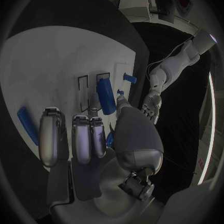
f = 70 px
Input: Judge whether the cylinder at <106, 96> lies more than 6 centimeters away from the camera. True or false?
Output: true
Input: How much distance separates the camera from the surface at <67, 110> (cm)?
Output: ~11.0 centimeters
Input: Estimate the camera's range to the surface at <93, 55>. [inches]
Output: ~4.4 inches
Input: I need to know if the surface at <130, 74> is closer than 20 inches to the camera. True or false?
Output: true
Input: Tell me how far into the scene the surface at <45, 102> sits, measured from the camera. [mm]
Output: ~72 millimeters
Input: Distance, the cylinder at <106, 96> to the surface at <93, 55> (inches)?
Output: ~2.8 inches
